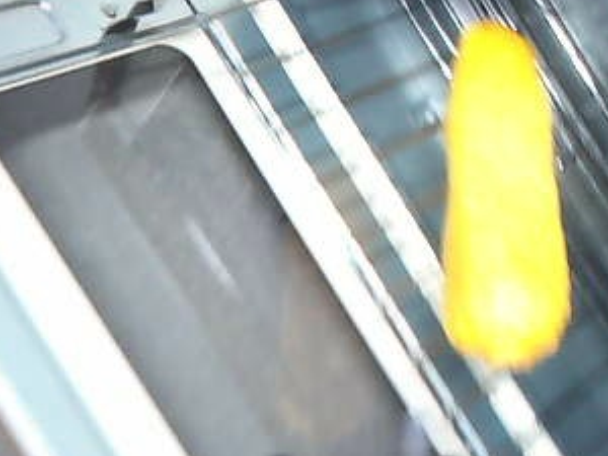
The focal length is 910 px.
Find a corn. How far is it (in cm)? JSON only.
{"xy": [507, 207], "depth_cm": 30.2}
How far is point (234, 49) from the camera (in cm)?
36.3
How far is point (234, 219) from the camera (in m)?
0.386
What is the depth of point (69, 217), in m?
0.349
